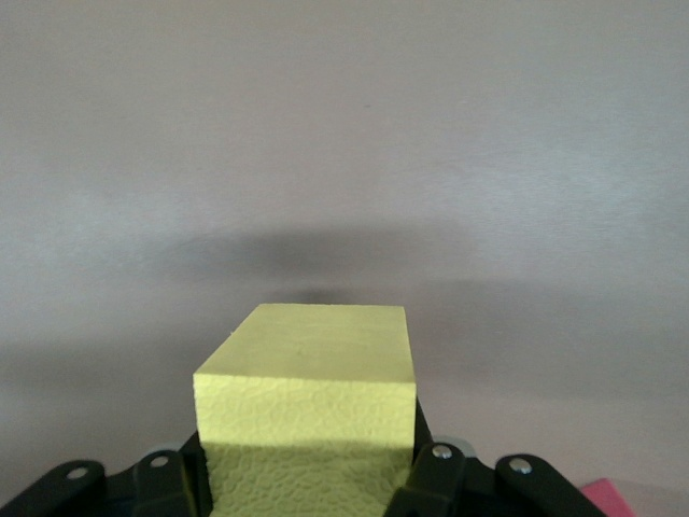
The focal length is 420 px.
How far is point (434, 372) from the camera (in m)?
0.263
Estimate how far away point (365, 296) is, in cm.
26.7
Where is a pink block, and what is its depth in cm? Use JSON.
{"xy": [601, 490], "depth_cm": 24.5}
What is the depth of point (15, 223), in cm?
30.8
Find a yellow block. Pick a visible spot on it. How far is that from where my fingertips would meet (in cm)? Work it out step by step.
Where the fingertips would meet: pixel (319, 412), depth ≈ 16.4 cm
Yellow block: pixel (307, 393), depth ≈ 10.5 cm
Ahead = object depth − fingertip depth = 10.5 − 16.4 = -5.9 cm
Right of the fingertips ≈ 0.1 cm
Down from the fingertips ≈ -2.6 cm
Straight-line distance = √(ahead² + right² + down²) = √((-5.9)² + 0.1² + (-2.6)²) = 6.4 cm
